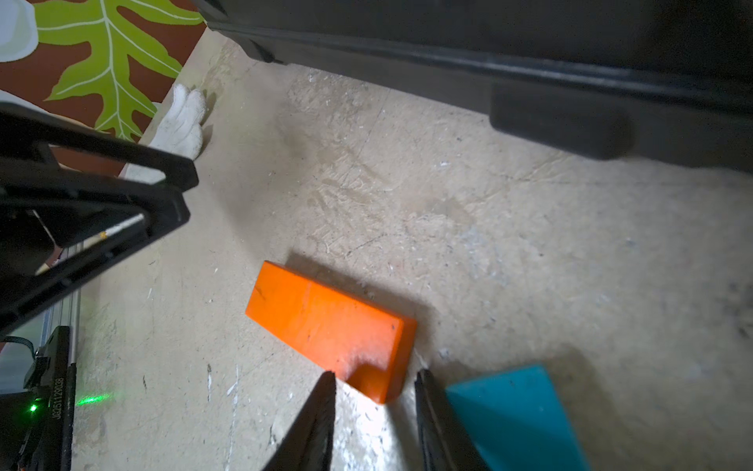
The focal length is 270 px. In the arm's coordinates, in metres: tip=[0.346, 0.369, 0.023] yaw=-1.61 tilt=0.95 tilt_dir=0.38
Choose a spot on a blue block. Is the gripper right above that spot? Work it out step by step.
Blue block: at (517, 415)
Spot straight below the gripper: (375, 386)
Gap right in the image ≈ 0.045 m
Gap up in the image ≈ -0.003 m
Image right, in the arm's axes = (cos(yaw), sin(yaw)) = (cos(-1.61), sin(-1.61)) = (-0.039, -0.999)
Image up, in the arm's axes = (-sin(yaw), cos(yaw)) = (0.999, -0.039)
Move = gap right * image right + gap up * image up = 0.045 * (-0.039, -0.999) + (-0.003) * (0.999, -0.039) = (-0.005, -0.045) m
New position = tip + move = (0.346, 0.369) + (-0.005, -0.045) = (0.341, 0.324) m
Distance to move = sqrt((-0.005)^2 + (-0.045)^2) = 0.045 m
Lined up (within 0.02 m)? 0.045 >= 0.02, so no
